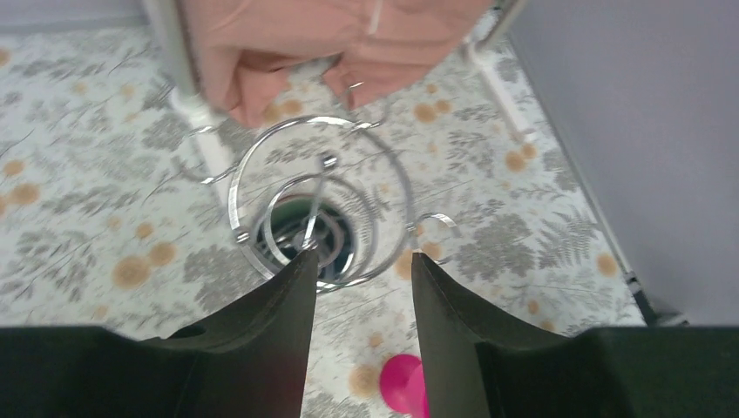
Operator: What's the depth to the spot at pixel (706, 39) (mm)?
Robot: 528
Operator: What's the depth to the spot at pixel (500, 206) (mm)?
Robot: 627
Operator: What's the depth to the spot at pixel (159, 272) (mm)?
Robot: 469
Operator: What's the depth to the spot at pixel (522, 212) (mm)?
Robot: 634
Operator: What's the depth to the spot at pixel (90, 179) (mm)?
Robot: 479
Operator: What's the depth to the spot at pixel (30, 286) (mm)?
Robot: 430
